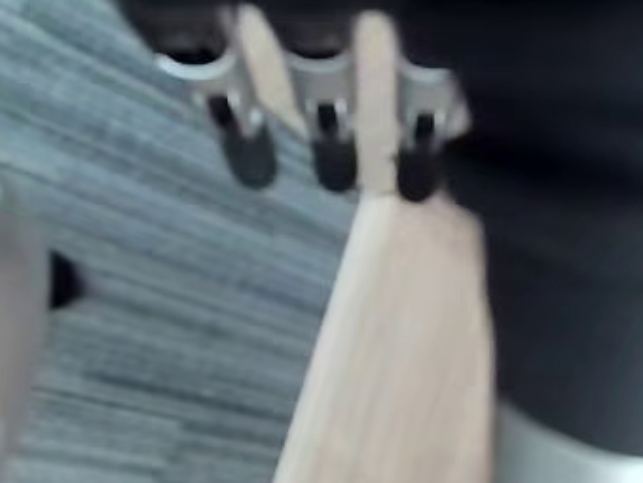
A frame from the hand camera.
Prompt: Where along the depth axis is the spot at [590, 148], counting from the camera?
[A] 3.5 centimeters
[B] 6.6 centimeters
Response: B

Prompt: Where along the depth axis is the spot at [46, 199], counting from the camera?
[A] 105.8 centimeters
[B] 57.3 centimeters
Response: B

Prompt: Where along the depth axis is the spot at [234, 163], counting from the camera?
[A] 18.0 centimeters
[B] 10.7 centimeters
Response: A

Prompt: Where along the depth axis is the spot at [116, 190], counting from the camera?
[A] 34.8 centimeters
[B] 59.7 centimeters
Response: B

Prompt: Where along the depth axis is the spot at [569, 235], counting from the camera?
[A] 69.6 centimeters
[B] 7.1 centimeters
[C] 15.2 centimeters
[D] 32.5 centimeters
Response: B

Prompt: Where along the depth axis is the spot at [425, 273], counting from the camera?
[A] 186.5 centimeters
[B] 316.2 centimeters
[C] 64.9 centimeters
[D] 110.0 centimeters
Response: C

